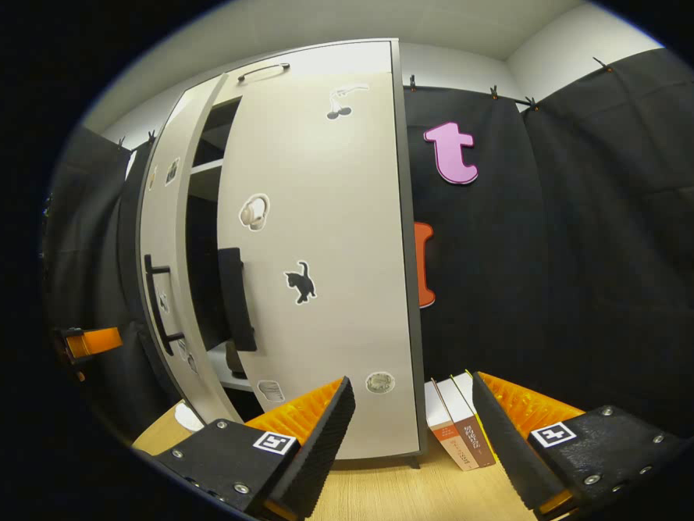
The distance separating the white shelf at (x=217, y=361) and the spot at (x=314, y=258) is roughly 17 inches.
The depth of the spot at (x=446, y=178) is 31 inches.
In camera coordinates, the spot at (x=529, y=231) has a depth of 29 inches.
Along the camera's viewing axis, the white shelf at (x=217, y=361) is 20 inches out.
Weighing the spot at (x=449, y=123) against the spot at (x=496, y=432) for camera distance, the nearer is the spot at (x=496, y=432).
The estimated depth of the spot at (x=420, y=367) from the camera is 13 inches.
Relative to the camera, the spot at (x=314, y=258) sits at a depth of 14 inches.
